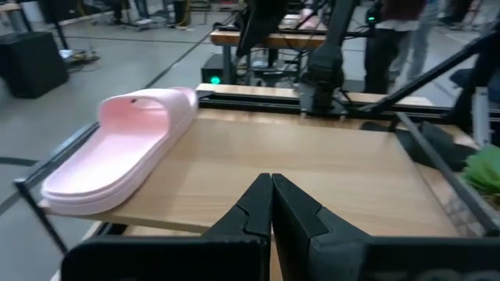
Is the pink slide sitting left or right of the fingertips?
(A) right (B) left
(B) left
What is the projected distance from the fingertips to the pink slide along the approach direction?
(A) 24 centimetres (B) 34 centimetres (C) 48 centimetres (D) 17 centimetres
(D) 17 centimetres
